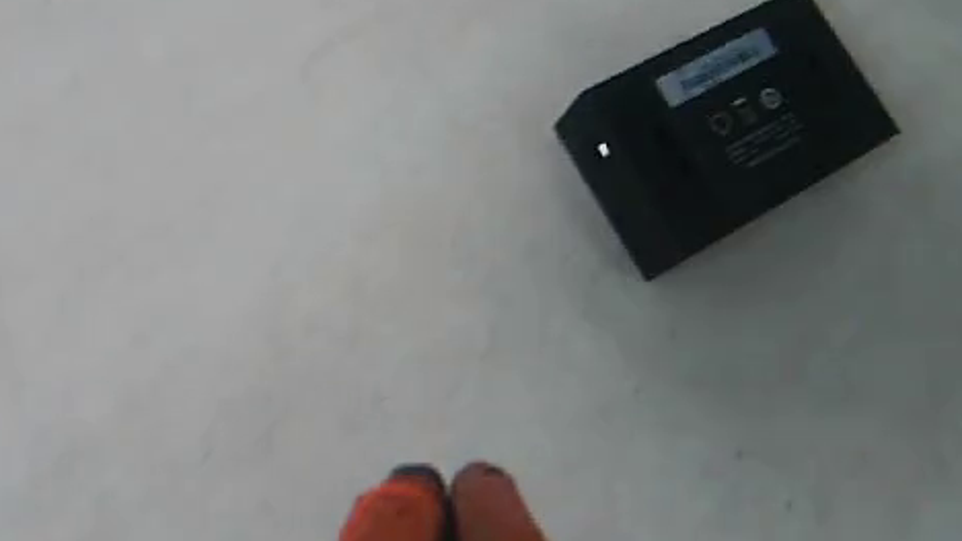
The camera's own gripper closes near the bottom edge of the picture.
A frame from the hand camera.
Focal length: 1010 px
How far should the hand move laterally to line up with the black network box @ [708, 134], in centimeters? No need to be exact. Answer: right 7 centimeters
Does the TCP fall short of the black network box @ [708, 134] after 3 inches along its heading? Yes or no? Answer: yes
